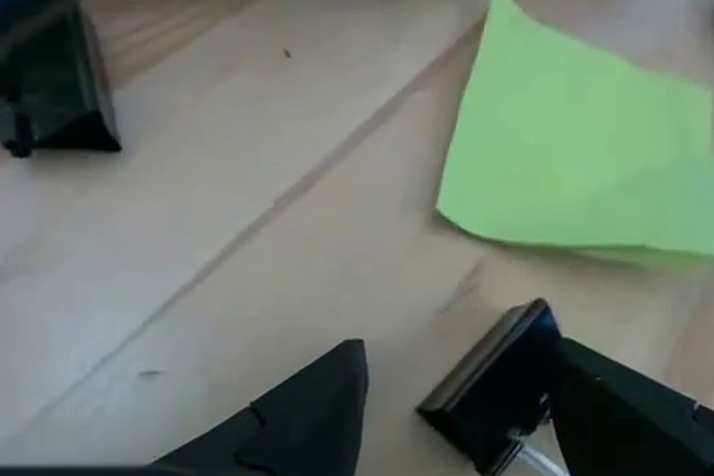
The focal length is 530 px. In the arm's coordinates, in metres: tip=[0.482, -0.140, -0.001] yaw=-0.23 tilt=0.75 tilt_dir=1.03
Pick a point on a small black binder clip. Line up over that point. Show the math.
Small black binder clip: pixel (491, 389)
Going straight down, the gripper lands at: (458, 365)
Offset right in the image ~ 0.004 m
Offset up in the image ~ -0.005 m
Image right, in the arm's axes = (cos(yaw), sin(yaw)) = (cos(-0.23), sin(-0.23)) = (0.974, -0.228)
Image up, in the arm's axes = (-sin(yaw), cos(yaw)) = (0.228, 0.974)
Move = offset right * image right + offset up * image up = 0.004 * (0.974, -0.228) + (-0.005) * (0.228, 0.974) = (0.003, -0.006) m
Goal = tip + move = (0.482, -0.140) + (0.003, -0.006) = (0.485, -0.146) m
Length of the move = sqrt(0.003**2 + (-0.006)**2) = 0.007 m
Lined up already (within 0.02 m)? 0.007 < 0.02, so yes
